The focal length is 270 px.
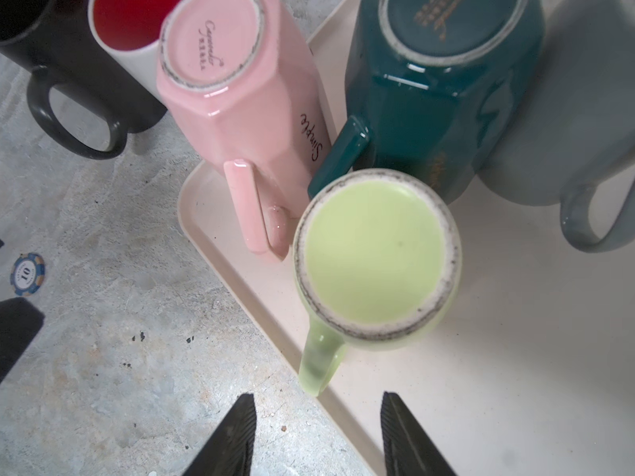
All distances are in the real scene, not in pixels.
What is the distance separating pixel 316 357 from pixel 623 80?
14.9 cm

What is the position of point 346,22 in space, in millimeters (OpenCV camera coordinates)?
(24, -167, 235)

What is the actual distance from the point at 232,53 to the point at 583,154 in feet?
0.531

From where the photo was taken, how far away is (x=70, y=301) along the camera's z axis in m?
0.249

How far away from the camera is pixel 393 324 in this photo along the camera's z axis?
88 millimetres

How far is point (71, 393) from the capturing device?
23.1 centimetres

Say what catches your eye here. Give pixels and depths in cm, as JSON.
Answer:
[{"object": "blue poker chip", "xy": [27, 274], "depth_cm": 26.4}]

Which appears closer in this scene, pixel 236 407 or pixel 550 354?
pixel 236 407

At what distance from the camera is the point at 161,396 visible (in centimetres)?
21.2

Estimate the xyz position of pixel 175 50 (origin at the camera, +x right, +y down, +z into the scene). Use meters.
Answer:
(-0.061, -0.074, 0.119)

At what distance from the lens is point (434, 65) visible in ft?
0.305

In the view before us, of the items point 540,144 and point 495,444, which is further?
point 495,444

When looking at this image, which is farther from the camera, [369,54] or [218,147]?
[218,147]

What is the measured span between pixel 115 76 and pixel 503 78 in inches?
10.31

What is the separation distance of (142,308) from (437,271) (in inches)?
9.66

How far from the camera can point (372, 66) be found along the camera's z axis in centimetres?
10.3

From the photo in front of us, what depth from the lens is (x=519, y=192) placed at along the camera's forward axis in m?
0.172

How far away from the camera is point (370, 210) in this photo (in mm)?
97
